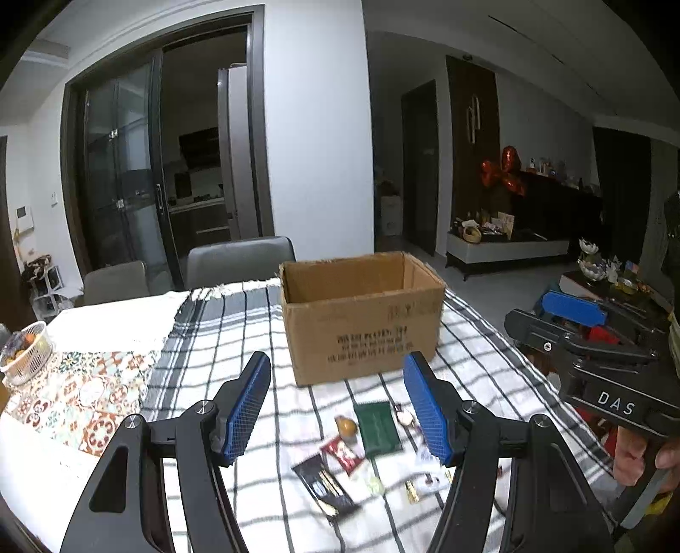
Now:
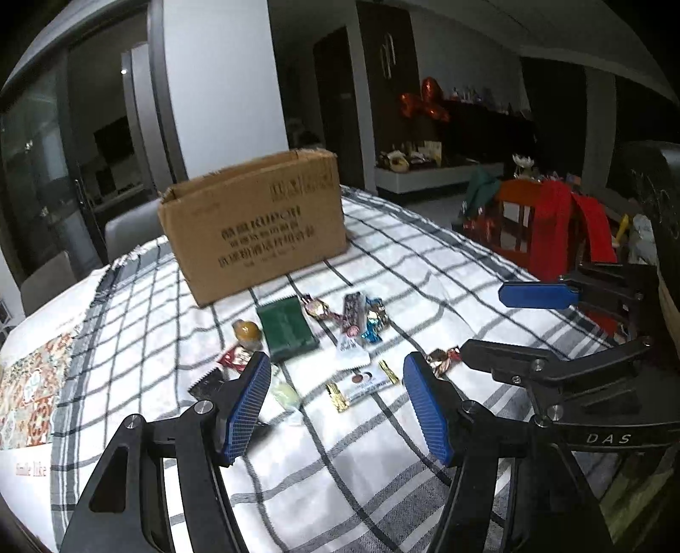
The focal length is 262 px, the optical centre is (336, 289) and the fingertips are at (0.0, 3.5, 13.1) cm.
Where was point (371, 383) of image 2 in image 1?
[437, 486]
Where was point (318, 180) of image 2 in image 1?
[428, 306]
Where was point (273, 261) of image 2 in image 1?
[371, 362]
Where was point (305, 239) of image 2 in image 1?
[404, 350]
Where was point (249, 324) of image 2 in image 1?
[349, 421]
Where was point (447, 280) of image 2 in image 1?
[507, 405]
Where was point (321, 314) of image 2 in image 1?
[409, 424]
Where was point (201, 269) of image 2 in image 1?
[310, 360]
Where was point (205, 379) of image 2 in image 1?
[307, 461]
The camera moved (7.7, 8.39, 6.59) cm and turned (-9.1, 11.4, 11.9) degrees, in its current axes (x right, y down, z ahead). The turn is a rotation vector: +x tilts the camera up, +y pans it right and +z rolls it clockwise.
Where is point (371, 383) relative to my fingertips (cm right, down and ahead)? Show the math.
Same point in image 1: (437, 486)
Lens distortion: too large to triangulate
Estimated depth ≈ 20.4 cm
Right of the camera ≈ 2.8 cm
Down from the camera ≈ 7.7 cm
From the fingertips = (right, down, depth) - fingertips = (2.8, 7.7, 20.4) - (0.0, 3.5, 13.1) = (2.8, 4.2, 7.3) cm
Would the fingertips close on that exact spot? no
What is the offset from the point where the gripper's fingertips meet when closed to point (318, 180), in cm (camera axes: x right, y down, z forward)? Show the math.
Same point in image 1: (428, 306)
Lens distortion: too large to triangulate
Estimated depth ≈ 30.7 cm
Right of the camera ≈ -2.2 cm
Down from the camera ≈ -13.7 cm
From the fingertips = (right, down, depth) - fingertips = (-2.2, -13.7, 30.7) - (0.0, 3.5, 13.1) = (-2.2, -17.2, 17.6) cm
Would the fingertips close on that exact spot? no
